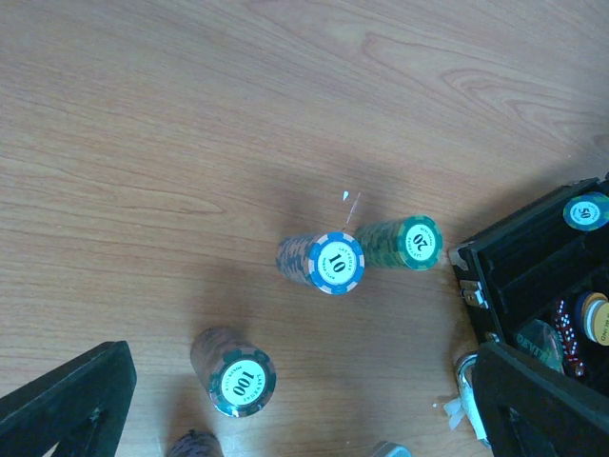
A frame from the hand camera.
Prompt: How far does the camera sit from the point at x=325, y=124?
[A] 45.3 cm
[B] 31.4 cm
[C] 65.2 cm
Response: [B] 31.4 cm

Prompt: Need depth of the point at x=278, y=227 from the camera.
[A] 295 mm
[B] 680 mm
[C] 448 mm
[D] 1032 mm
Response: [A] 295 mm

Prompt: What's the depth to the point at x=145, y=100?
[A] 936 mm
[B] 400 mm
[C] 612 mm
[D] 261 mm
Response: [D] 261 mm

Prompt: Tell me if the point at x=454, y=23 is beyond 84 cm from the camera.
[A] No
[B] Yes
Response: [A] No

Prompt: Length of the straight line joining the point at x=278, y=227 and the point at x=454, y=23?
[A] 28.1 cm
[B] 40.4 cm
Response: [A] 28.1 cm

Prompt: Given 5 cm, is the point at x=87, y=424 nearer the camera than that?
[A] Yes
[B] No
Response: [B] No

